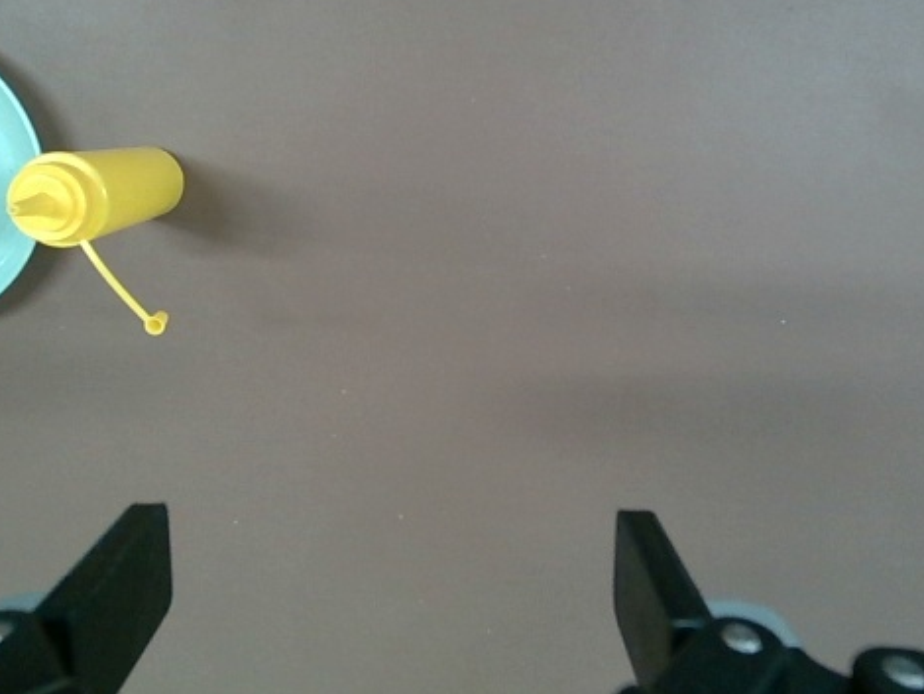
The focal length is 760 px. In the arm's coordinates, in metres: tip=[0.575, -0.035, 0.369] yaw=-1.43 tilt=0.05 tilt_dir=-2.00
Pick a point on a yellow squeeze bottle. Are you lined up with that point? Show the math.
Yellow squeeze bottle: pixel (71, 197)
Spot straight below the gripper: (404, 259)
Gap right in the picture ≈ -0.159 m
Gap up in the picture ≈ 0.057 m
Picture right, in the arm's axes = (cos(yaw), sin(yaw)) = (cos(-1.43), sin(-1.43)) = (0.140, -0.990)
Picture up, in the arm's axes = (-sin(yaw), cos(yaw)) = (0.990, 0.140)
Move = gap right × picture right + gap up × picture up = -0.159 × (0.140, -0.990) + 0.057 × (0.990, 0.140) = (0.034, 0.165) m
Target = tip + move = (0.575, -0.035) + (0.034, 0.165) = (0.609, 0.130) m
Length of the move = √(0.034² + 0.165²) = 0.168 m
Lined up (within 0.02 m)? 0.168 ≥ 0.02, so no
